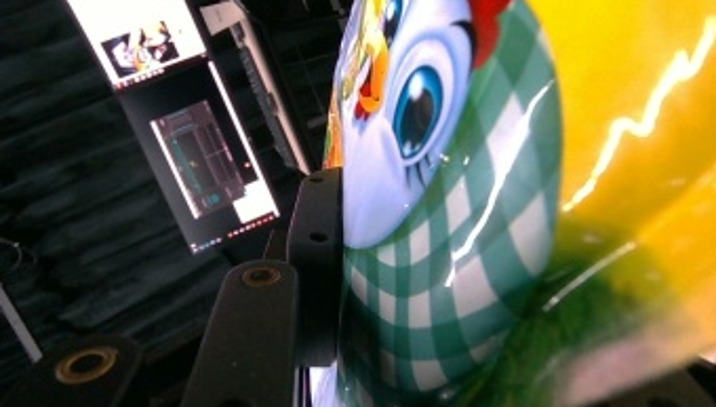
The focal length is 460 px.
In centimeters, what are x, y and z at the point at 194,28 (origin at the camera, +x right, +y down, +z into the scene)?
(-57.2, -61.3, 161.1)

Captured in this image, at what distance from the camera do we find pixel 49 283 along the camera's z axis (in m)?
2.131

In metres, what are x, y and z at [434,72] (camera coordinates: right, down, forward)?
(0.012, -0.020, 0.071)

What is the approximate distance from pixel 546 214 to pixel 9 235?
8.443 feet

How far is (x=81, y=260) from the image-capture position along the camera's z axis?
7.034ft

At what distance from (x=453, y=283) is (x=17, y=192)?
2505 mm

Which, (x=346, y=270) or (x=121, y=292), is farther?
(x=121, y=292)

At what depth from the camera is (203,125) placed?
168.7cm

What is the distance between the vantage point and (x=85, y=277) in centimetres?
216.0

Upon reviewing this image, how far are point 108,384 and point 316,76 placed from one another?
202.1cm

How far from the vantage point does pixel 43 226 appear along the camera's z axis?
2086 millimetres

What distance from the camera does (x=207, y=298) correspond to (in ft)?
7.511

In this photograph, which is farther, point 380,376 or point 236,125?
point 236,125

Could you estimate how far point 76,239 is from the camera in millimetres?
2123

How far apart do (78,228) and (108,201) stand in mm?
186

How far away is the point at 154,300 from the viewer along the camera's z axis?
224.4 cm

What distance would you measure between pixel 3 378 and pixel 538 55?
2813 millimetres

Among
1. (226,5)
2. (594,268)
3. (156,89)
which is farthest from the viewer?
(156,89)

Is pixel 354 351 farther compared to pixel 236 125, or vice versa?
pixel 236 125

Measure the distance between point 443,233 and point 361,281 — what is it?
25mm

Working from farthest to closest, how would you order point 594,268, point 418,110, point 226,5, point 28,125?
point 28,125 → point 226,5 → point 418,110 → point 594,268

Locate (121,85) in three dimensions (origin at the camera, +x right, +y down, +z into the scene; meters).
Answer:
(-0.833, -0.415, 1.613)

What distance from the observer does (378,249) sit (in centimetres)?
8.4
